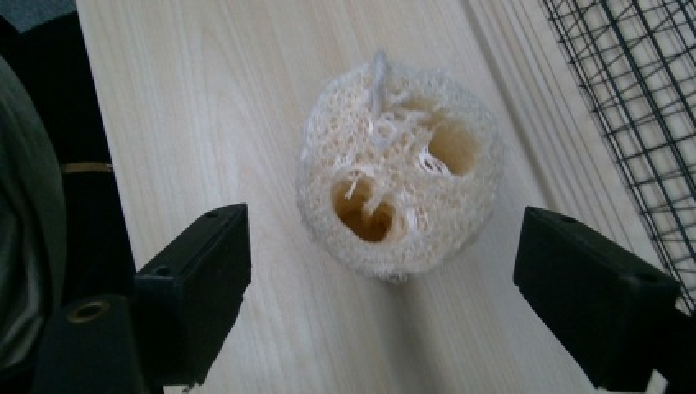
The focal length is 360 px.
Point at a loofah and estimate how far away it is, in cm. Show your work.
Pixel: (399, 196)
Opposite edges: (367, 274), (426, 70)
Size in the image = √((426 − 367)² + (274 − 70)²) = 212 px
Physical size ≈ 6.0 cm
Distance from the camera = focal length × physical size / size in the image = 360 × 6.0 / 212 = 10.2 cm
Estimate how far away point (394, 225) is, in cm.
10.8
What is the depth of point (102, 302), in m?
0.063
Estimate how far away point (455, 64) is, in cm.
18.6
